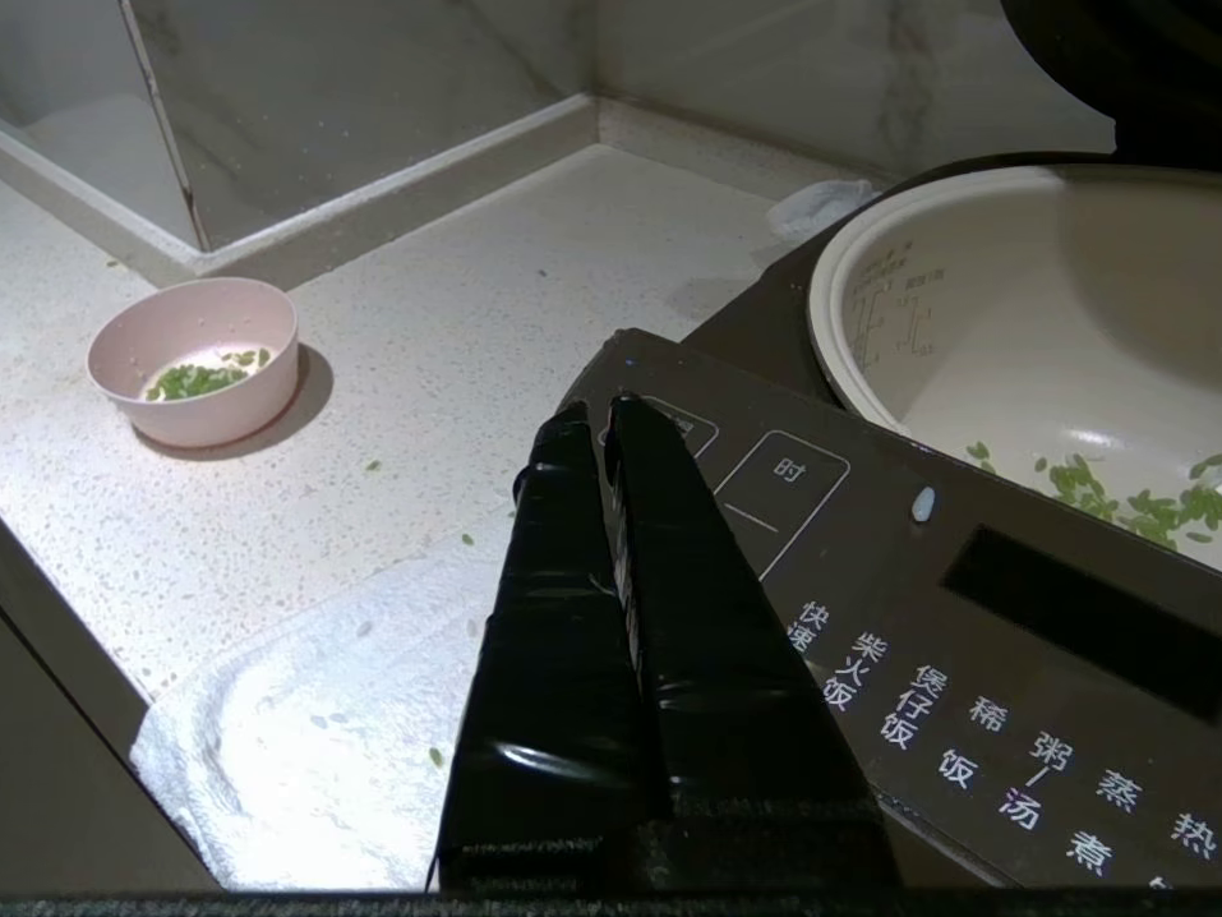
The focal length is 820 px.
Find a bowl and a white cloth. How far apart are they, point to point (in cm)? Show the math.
Bowl: pixel (212, 321), depth ≈ 52.0 cm
White cloth: pixel (280, 755), depth ≈ 32.7 cm
Offset in the image plane ≈ 23.4 cm
Depth offset = 52.0 − 32.7 = 19.3 cm
Total distance = √(offset in the image plane² + depth offset²) = √(23.4² + 19.3²) = 30.3 cm
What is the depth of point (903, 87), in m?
0.579
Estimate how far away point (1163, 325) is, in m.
0.334
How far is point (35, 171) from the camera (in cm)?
66.8
